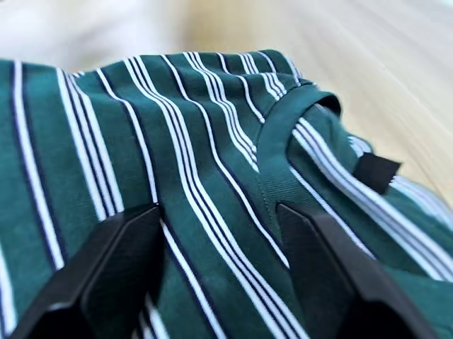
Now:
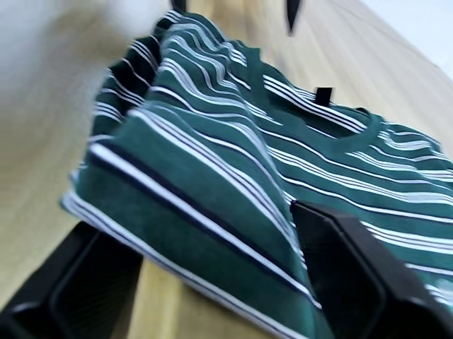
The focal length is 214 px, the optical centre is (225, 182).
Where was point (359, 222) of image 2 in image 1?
on the gripper
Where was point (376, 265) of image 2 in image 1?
on the gripper
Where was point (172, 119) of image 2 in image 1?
moved
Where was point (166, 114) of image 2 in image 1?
moved
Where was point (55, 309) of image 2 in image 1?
on the gripper
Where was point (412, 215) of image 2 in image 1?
out of view
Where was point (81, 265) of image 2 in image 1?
on the gripper
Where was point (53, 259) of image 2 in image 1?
on the gripper
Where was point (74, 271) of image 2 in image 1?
on the gripper
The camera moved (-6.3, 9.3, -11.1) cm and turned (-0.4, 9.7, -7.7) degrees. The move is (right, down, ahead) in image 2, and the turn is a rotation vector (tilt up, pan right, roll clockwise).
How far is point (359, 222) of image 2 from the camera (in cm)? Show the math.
Same point in image 1: it moves with the camera, so can't triangulate
Depth ~ 6.9 cm
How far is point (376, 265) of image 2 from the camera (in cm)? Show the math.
Same point in image 1: it moves with the camera, so can't triangulate
Depth ~ 5.2 cm
